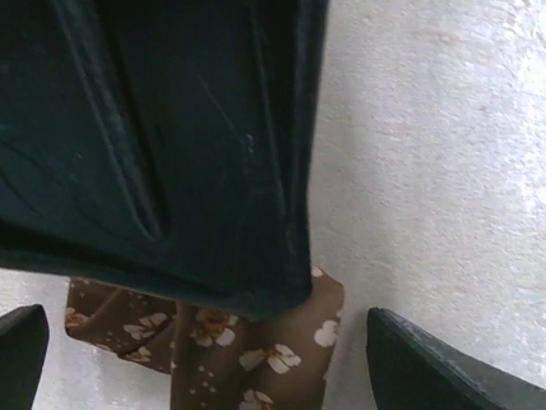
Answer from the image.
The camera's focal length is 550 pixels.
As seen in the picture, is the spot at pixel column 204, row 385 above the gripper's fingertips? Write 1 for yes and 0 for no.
0

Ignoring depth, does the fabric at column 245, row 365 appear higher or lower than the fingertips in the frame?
lower

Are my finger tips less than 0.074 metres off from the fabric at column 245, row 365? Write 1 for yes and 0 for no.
1

